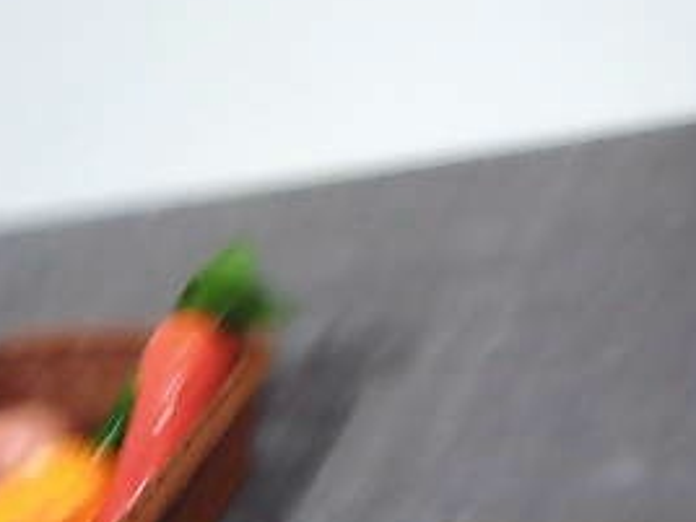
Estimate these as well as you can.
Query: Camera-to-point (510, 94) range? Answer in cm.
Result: 76.7 centimeters
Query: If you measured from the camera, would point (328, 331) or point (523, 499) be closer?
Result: point (523, 499)
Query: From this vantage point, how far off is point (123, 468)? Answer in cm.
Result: 52.1 centimeters
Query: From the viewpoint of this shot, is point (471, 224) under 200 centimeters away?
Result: yes
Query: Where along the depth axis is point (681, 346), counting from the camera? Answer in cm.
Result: 53.6 centimeters
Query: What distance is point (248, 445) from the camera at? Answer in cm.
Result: 56.2 centimeters
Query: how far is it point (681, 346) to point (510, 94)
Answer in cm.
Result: 27.8 centimeters
